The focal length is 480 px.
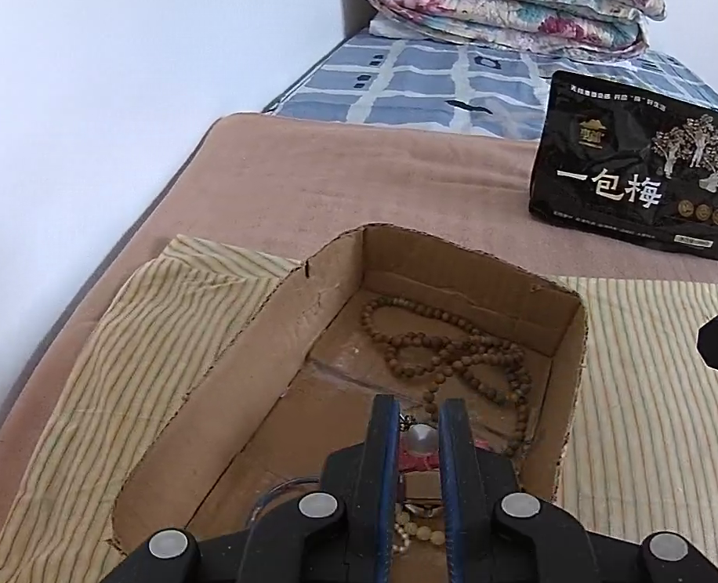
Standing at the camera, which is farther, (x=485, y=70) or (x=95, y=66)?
(x=485, y=70)

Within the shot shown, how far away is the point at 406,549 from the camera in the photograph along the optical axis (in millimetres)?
223

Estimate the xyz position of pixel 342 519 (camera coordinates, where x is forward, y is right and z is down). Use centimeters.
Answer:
(7.2, -0.3, 3.7)

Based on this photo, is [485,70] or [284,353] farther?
[485,70]

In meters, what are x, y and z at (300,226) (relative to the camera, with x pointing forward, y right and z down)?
(0.446, -0.055, -0.061)

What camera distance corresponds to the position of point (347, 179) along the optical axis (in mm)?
510

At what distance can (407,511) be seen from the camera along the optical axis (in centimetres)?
24.0

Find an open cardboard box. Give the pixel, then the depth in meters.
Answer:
(257, 391), 0.277 meters

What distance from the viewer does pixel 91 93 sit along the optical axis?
35.8 centimetres

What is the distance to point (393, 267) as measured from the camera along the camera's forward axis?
0.347m

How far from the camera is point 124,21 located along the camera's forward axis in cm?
36.7

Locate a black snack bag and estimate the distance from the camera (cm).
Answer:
(645, 178), 40.0 cm

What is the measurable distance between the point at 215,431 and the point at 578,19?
1176 millimetres

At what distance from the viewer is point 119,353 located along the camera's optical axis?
0.323 metres

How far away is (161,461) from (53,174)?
0.886ft

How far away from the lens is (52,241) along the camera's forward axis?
0.351 meters

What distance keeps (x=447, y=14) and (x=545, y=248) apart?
2.743ft

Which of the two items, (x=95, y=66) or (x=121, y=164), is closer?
(x=95, y=66)

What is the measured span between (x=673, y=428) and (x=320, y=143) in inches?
18.87

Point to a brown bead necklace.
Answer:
[453,350]
